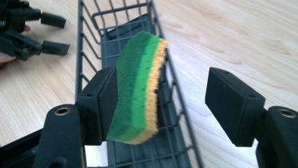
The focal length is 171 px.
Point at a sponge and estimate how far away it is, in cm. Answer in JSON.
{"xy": [139, 87], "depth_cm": 13.8}
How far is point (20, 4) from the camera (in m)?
0.28
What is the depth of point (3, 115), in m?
0.26
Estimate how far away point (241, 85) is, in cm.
7.9
